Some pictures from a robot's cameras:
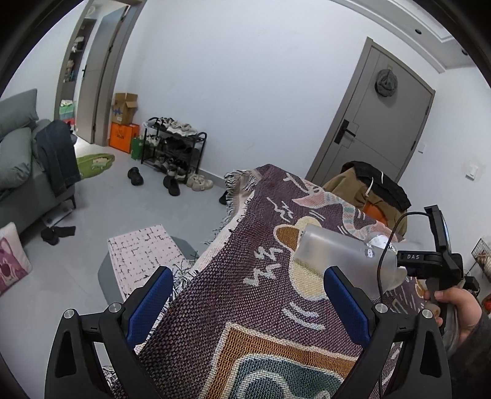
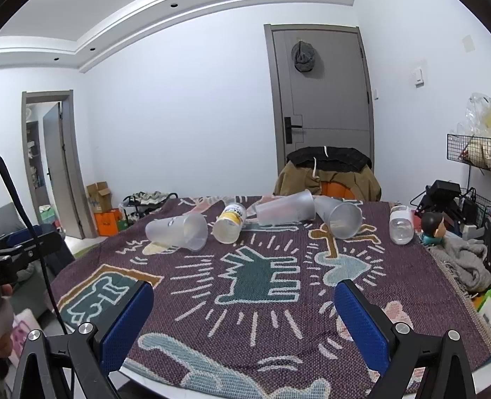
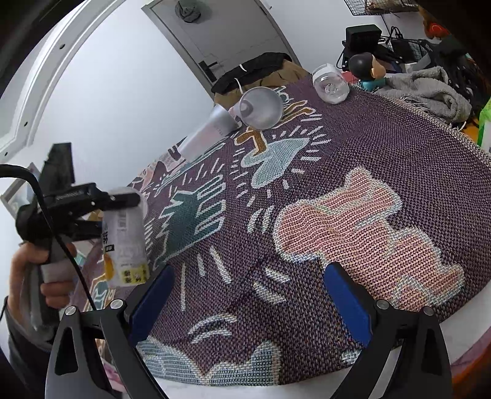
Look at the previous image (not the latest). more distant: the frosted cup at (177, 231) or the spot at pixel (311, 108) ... The spot at pixel (311, 108)
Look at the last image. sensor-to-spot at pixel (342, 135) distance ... 0.21 metres
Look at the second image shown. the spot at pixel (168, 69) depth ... 1.82 metres
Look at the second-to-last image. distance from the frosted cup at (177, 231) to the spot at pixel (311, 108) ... 1.69 metres
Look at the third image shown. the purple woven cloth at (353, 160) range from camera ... 0.17 metres
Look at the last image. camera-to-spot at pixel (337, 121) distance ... 0.24 metres
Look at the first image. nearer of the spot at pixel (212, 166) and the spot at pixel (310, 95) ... The spot at pixel (310, 95)
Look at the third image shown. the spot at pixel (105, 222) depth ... 0.19 metres
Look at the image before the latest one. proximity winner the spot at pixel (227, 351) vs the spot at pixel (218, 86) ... The spot at pixel (227, 351)
